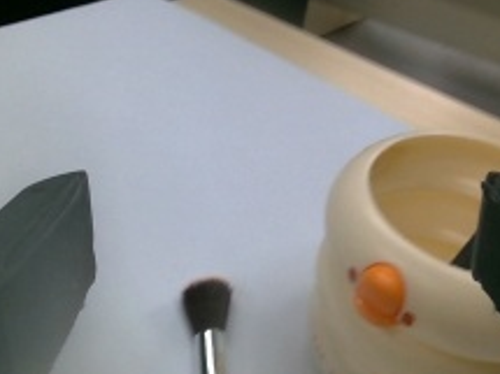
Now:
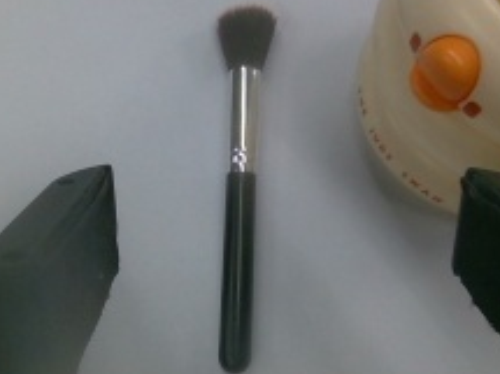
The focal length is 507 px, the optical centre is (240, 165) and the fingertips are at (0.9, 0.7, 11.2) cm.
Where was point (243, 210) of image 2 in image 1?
out of view
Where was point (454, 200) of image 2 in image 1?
out of view
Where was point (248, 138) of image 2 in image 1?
out of view
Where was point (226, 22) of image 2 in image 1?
[190, 293]
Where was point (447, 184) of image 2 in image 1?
out of view
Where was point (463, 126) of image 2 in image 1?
[406, 339]
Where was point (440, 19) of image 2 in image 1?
[366, 255]
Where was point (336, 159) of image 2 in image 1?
out of view
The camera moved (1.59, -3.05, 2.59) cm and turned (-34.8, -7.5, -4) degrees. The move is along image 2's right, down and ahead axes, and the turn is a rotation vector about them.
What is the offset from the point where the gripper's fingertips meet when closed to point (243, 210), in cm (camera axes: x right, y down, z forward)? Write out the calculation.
Same point in image 1: out of view, so can't triangulate
Depth by eye ≈ 19.5 cm
Right of the camera = (x − centre x) × depth / focal length = (243 − 240) × 19.5 / 507 = 0.1 cm
Down from the camera = (y − centre y) × depth / focal length = (210 − 165) × 19.5 / 507 = 1.7 cm
From the fingertips = (right, down, depth) − fingertips = (0.1, 1.7, 19.5) − (0.9, 0.7, 11.2) = (-0.8, 1.0, 8.3) cm
Would closing now pinch that exact spot? no
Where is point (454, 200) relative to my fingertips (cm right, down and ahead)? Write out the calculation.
Same point in image 1: out of view, so can't triangulate
Depth by eye ≈ 18.0 cm
Right of the camera = (x − centre x) × depth / focal length = (454 − 240) × 18.0 / 507 = 7.6 cm
Down from the camera = (y − centre y) × depth / focal length = (200 − 165) × 18.0 / 507 = 1.2 cm
From the fingertips = (right, down, depth) − fingertips = (7.6, 1.2, 18.0) − (0.9, 0.7, 11.2) = (6.7, 0.5, 6.8) cm
Would closing now pinch that exact spot? no
